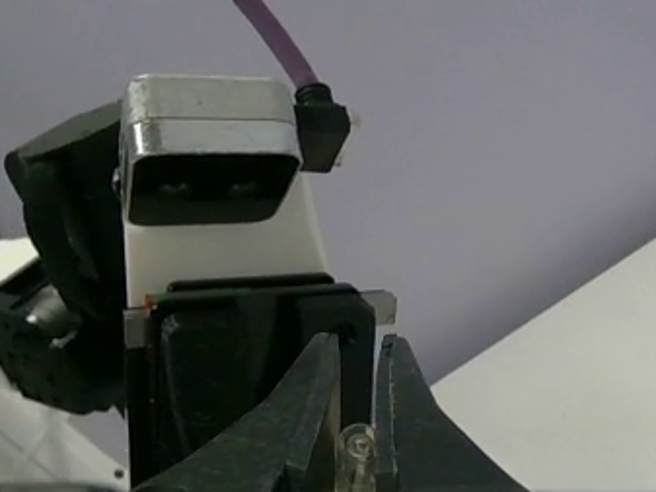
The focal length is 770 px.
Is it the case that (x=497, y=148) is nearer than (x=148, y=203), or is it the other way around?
(x=148, y=203)

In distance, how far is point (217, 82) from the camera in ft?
0.635

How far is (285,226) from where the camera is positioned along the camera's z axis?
0.223 meters

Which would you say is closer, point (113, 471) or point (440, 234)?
point (113, 471)

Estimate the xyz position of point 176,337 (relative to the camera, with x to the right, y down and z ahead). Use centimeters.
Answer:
(-3.8, 2.3, 19.8)

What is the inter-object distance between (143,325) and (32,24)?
0.544 meters

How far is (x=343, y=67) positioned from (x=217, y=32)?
127 millimetres

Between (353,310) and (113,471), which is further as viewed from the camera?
(113,471)

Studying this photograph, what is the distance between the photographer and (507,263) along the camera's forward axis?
2.760 ft

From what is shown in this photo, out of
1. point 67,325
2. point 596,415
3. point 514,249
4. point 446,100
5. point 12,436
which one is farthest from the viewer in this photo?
point 514,249

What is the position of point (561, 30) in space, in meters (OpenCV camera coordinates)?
(0.250, -0.231, 0.803)

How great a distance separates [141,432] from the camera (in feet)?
0.704

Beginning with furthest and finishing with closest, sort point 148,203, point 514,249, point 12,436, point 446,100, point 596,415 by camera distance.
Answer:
point 514,249, point 446,100, point 596,415, point 12,436, point 148,203

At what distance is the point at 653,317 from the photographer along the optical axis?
2.167 ft

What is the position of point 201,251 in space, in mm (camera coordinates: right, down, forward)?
(-35, 2, 218)

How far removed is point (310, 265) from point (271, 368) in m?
0.035

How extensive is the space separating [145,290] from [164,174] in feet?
0.121

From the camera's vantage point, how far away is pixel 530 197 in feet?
2.733

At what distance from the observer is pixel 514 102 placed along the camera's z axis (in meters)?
0.806

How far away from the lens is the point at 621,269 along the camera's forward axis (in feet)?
2.497

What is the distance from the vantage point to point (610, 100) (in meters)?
0.834

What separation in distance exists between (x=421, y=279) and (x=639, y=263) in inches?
8.90

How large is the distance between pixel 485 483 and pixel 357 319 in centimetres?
13.7
